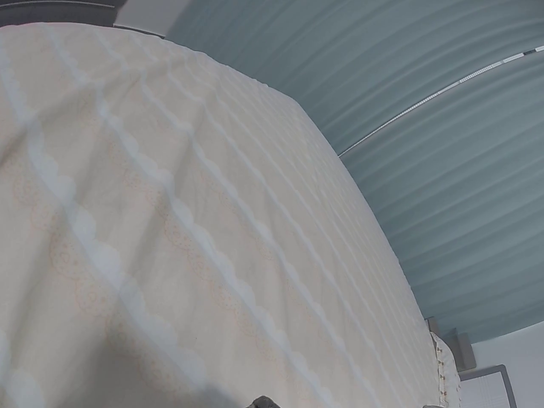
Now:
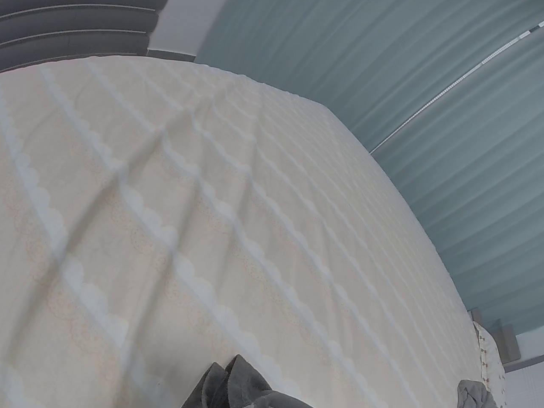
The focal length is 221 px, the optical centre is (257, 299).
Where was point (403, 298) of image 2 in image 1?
[371, 338]
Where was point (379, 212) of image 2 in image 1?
[347, 228]
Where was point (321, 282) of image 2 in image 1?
[271, 358]
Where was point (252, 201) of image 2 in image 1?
[166, 233]
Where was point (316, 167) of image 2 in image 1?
[278, 171]
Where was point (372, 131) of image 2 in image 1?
[342, 133]
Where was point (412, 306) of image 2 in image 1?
[380, 344]
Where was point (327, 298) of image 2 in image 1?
[278, 380]
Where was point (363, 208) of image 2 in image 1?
[331, 225]
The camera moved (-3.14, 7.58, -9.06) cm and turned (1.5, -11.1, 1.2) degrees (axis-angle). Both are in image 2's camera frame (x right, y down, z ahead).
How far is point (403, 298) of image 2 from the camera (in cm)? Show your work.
Match in image 1: (371, 338)
Lens distortion: too large to triangulate
Depth by eye ≈ 41.1 cm
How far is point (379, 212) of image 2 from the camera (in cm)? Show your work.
Match in image 1: (347, 228)
Lens distortion: too large to triangulate
Depth by eye ≈ 53.6 cm
